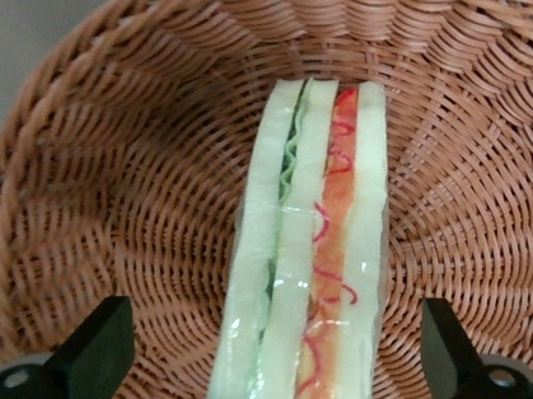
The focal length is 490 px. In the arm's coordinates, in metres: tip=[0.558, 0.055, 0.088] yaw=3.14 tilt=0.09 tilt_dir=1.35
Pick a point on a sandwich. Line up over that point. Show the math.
Sandwich: pixel (308, 280)
Spot straight below the gripper: (281, 305)
Offset right in the image ≈ 0.009 m
Offset up in the image ≈ 0.009 m
Image right, in the arm's axes = (cos(yaw), sin(yaw)) = (cos(3.14), sin(3.14)) = (-1.000, 0.002)
Image up, in the arm's axes = (-sin(yaw), cos(yaw)) = (-0.002, -1.000)
Move = offset right × image right + offset up × image up = 0.009 × (-1.000, 0.002) + 0.009 × (-0.002, -1.000) = (-0.009, -0.009) m
Goal = tip + move = (0.558, 0.055) + (-0.009, -0.009) = (0.549, 0.046) m
Length of the move = √((-0.009)² + (-0.009)²) = 0.013 m
Lined up before moving (within 0.02 m)? 0.013 < 0.02, so yes
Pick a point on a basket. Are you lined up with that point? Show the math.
Basket: pixel (136, 142)
Spot straight below the gripper: (281, 305)
Offset right in the image ≈ -0.073 m
Offset up in the image ≈ 0.037 m
Image right, in the arm's axes = (cos(yaw), sin(yaw)) = (cos(3.14), sin(3.14)) = (-1.000, 0.002)
Image up, in the arm's axes = (-sin(yaw), cos(yaw)) = (-0.002, -1.000)
Move = offset right × image right + offset up × image up = -0.073 × (-1.000, 0.002) + 0.037 × (-0.002, -1.000) = (0.073, -0.037) m
Goal = tip + move = (0.558, 0.055) + (0.073, -0.037) = (0.631, 0.018) m
Length of the move = √(0.073² + (-0.037)²) = 0.082 m
Lined up (within 0.02 m)? 0.082 ≥ 0.02, so no
